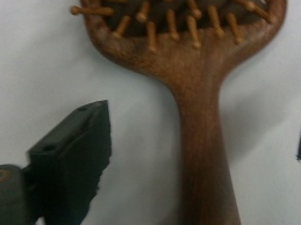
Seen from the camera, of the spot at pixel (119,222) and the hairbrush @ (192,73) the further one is the spot at pixel (119,222).
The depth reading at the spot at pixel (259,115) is 11.3 cm.
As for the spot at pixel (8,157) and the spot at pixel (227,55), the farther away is the spot at pixel (8,157).
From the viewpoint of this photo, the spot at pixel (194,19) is 8.0 cm away.
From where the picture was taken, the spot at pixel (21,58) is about 11.5 cm away.
